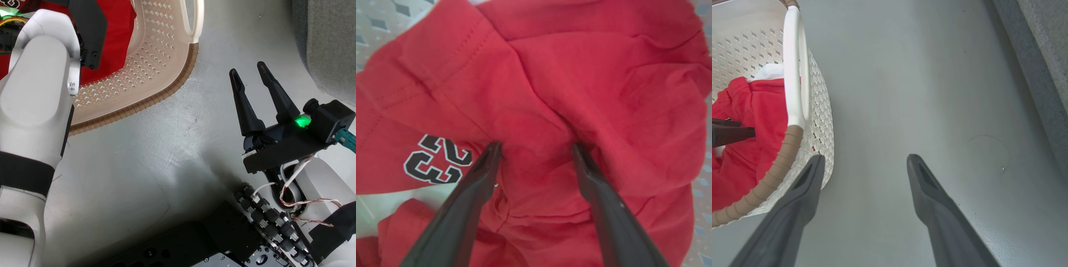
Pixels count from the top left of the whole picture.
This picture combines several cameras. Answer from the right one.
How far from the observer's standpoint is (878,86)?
0.31m

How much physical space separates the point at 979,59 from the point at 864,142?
0.20 metres

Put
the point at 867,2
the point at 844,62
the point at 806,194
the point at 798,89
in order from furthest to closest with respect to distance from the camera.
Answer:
the point at 867,2 → the point at 844,62 → the point at 798,89 → the point at 806,194

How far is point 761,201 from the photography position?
12.5 cm

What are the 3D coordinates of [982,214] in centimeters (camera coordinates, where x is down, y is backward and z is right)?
(9.5, -23.7, 10.8)

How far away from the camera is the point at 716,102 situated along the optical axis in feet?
0.98

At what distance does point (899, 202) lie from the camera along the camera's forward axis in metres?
0.25

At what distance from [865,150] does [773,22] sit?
184 mm

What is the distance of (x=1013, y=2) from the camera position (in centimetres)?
21.2

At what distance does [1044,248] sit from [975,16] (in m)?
0.32

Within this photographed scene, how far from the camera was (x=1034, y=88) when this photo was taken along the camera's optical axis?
0.21 m

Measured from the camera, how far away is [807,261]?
0.24 meters

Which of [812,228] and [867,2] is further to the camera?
[867,2]

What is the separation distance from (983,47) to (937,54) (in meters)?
0.06

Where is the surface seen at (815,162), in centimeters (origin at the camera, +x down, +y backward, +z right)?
(1.4, -9.7, -3.6)

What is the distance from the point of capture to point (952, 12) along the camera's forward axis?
0.34 meters

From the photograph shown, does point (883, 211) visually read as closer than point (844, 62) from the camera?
Yes
